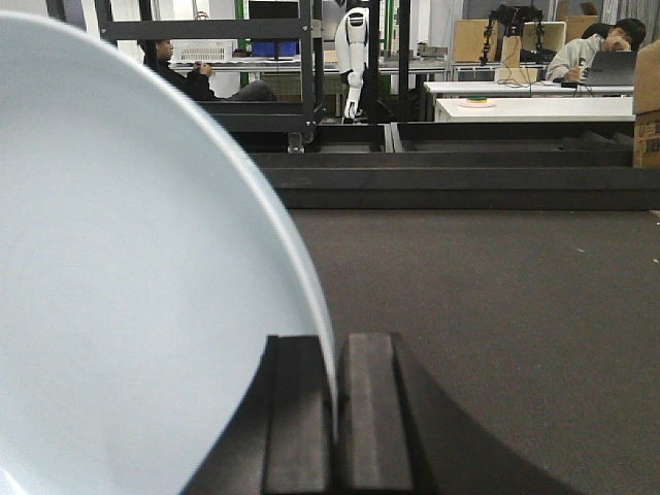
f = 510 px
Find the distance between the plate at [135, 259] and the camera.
Around 14 centimeters.
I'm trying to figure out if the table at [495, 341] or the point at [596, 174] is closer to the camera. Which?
The table at [495, 341] is closer to the camera.
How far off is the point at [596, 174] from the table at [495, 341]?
Close to 51 centimeters.
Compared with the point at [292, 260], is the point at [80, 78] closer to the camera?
No
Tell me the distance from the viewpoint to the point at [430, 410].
I'd estimate 8 centimeters.
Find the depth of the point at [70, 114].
13 centimeters or so.
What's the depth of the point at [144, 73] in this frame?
The camera is 11 centimeters from the point at [144, 73].
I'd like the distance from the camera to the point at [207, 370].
Somewhere near 14 centimeters.
